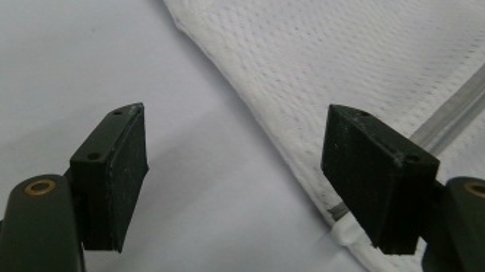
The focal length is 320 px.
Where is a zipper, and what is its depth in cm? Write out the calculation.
Position in the image: (471, 104)
Opposite edges: (462, 88), (483, 108)
Apparent size = sqrt((483 - 462)^2 + (108 - 88)^2) = 29 px
Physical size ≈ 1.7 cm
Distance = focal length * physical size / apparent size = 320 * 1.7 / 29 = 18.8 cm
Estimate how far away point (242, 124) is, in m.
0.152
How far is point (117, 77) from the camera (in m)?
0.149
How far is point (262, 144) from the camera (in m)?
0.149
